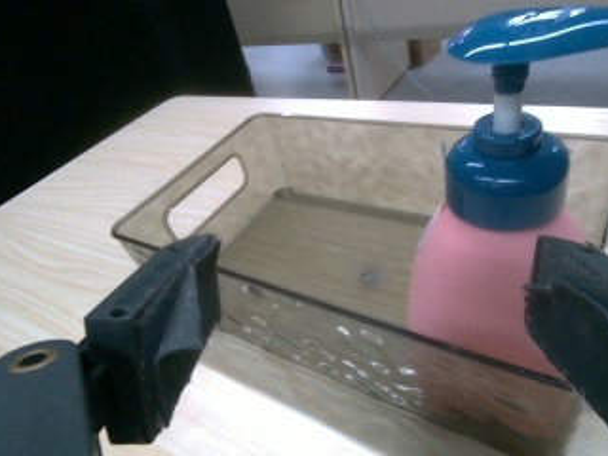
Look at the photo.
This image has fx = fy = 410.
Find the depth of point x=162, y=293. Roughly is fine. Use a full sentence.
Answer:
The estimated depth of point x=162, y=293 from the camera is 7 centimeters.
Please report the distance between the lens and point x=78, y=147. Roughly is fine. Use a full sentence.
Answer:
In this image, the depth of point x=78, y=147 is roughly 122 centimeters.
What's the 3D distance point x=447, y=284 to point x=538, y=69? Roughly is fine. Tell me briefly.
Answer:
From point x=447, y=284 to point x=538, y=69 it is 217 centimeters.
In this picture, how far from the camera is point x=519, y=86? Roughly is fine. Tell me briefly.
Answer:
The camera depth at point x=519, y=86 is 11 centimeters.
Depth reading at point x=447, y=284? Roughly is fine. Tell me briefly.
Answer:
The camera depth at point x=447, y=284 is 14 centimeters.
Work out how far point x=538, y=69 is from the camera's viewpoint. Roughly is fine. Tell me briefly.
Answer:
The picture puts point x=538, y=69 at a depth of 187 centimeters.
